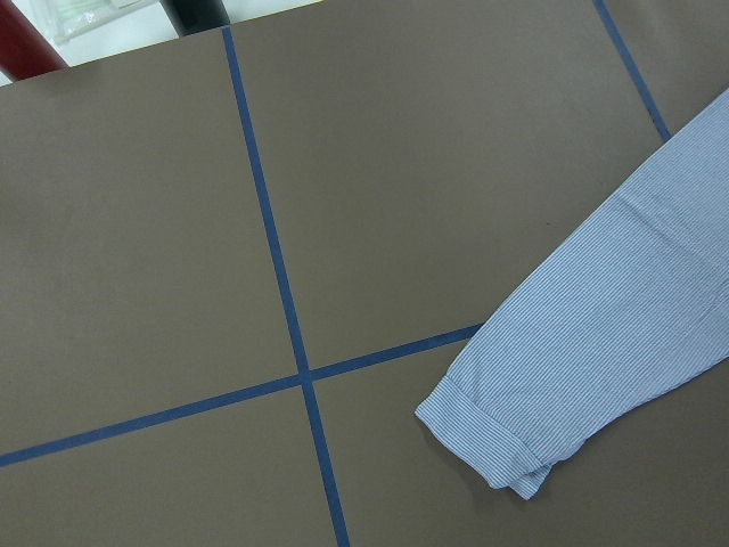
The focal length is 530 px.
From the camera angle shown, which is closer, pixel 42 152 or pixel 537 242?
pixel 537 242

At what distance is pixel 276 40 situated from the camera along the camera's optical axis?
1.902ft

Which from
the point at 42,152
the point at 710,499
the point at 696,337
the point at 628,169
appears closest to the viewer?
the point at 710,499

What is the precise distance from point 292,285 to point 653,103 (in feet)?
1.332

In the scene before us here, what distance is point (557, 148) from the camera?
526mm

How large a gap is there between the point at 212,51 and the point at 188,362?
33.9 centimetres

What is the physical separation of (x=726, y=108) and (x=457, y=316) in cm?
34.5

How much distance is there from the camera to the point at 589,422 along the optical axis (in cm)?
45.1

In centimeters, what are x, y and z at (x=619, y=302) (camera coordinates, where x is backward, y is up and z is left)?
(-47.9, -2.3, -23.0)

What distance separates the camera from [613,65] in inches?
21.62

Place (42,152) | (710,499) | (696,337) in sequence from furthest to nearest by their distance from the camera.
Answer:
(42,152) → (696,337) → (710,499)

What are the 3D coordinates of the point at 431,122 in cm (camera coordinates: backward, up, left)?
(-54.1, 15.8, -6.7)

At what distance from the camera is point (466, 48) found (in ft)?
1.851

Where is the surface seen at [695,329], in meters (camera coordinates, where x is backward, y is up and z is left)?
(-0.468, -0.047, -0.293)

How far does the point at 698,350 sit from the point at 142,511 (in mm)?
501

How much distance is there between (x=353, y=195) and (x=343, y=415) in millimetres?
210

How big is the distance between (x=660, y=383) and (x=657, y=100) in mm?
284

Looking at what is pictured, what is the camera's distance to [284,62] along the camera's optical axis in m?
0.572

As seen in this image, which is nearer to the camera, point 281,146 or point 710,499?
point 710,499

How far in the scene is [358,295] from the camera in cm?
49.4

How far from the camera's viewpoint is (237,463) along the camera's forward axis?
1.502 ft

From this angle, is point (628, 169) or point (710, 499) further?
point (628, 169)

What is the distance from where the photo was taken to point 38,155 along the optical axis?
55.6 centimetres
